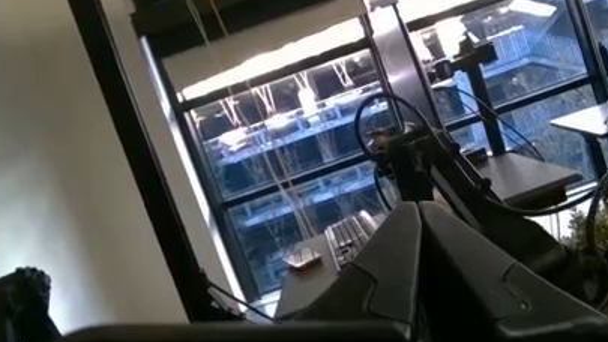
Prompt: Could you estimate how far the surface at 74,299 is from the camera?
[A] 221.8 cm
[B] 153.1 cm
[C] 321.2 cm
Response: C

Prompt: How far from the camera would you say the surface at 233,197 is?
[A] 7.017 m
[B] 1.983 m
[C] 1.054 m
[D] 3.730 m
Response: D

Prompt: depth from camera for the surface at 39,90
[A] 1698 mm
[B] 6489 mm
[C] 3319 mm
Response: C

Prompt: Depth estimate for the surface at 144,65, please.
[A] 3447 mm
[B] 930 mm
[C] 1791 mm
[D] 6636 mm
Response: A

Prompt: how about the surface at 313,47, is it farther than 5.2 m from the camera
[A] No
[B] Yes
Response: A

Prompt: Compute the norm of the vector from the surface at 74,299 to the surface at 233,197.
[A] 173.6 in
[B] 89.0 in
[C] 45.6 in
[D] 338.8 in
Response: C

